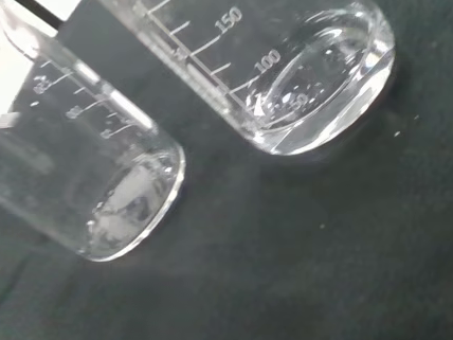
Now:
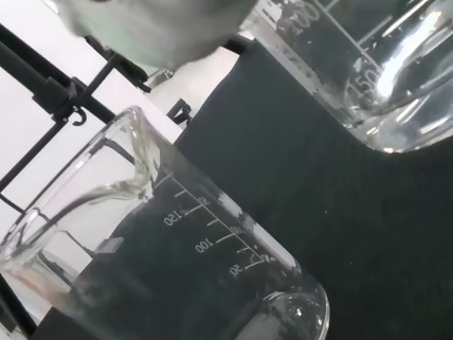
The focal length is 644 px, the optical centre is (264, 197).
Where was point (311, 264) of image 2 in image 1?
[176, 127]
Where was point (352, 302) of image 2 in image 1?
[203, 157]
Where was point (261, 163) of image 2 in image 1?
hidden
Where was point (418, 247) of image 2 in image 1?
hidden
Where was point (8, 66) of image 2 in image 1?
out of view
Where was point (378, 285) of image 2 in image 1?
[223, 142]
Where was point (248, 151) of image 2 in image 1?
hidden
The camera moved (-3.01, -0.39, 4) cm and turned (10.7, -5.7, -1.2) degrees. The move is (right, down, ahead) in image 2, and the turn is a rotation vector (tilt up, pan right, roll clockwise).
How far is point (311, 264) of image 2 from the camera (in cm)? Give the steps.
Same point in image 1: (176, 127)
Lens distortion: small
Without the rotation = (176, 127) rotated by (-10.7, 5.7, 1.2) degrees = (241, 247)
Parallax in x = 241 − 311 = -70 px
Pixels from centre = 241 − 264 = -23 px
Depth = (focal length × move right − pixels from centre × move ahead) ÷ parallax = (644 × (-3.01) − (-23) × 4) ÷ (-70) = (-1938.44 − (-92)) ÷ (-70) = -1846.44 ÷ (-70) = 26.4 cm
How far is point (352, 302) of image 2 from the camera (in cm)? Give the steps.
Same point in image 1: (203, 157)
Lens distortion: small
Without the rotation = (203, 157) rotated by (-10.7, 5.7, 1.2) degrees = (267, 277)
Parallax in x = 267 − 352 = -85 px
Pixels from centre = 267 − 264 = 3 px
Depth = (focal length × move right − pixels from centre × move ahead) ÷ parallax = (644 × (-3.01) − 3 × 4) ÷ (-85) = (-1938.44 − 12) ÷ (-85) = -1950.44 ÷ (-85) = 22.9 cm
